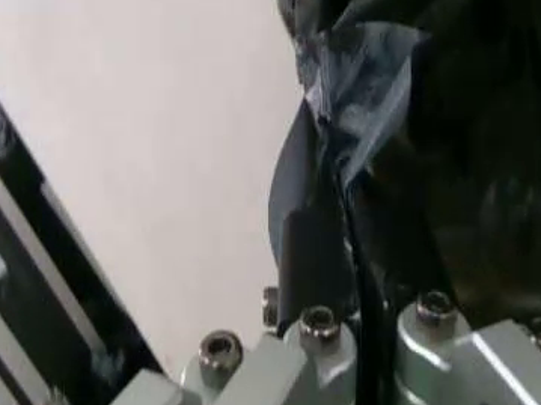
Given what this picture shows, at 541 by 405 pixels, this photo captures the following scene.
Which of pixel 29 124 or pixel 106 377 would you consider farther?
pixel 106 377

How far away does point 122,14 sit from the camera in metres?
0.542

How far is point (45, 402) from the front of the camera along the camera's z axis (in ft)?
3.835

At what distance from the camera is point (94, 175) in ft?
2.382

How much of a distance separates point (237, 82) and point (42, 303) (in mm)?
899

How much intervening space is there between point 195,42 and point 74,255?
2.954 feet

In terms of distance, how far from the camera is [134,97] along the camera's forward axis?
595 millimetres

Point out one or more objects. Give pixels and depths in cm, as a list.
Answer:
- bag [537,65]: 27.1 cm

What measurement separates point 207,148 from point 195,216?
0.308ft

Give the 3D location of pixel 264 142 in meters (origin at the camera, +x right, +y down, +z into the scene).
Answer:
(-0.006, -0.047, 0.507)

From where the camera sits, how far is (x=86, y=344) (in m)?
1.241

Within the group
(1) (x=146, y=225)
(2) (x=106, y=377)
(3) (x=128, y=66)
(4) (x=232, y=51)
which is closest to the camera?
(4) (x=232, y=51)

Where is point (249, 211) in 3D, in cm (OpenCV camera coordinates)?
(-2.4, 0.8, 56.9)

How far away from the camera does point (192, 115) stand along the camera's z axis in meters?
0.551

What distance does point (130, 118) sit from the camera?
0.617 m

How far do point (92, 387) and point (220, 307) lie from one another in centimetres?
69.4

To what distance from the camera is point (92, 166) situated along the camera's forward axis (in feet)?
2.353

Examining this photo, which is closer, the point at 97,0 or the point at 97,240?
the point at 97,0
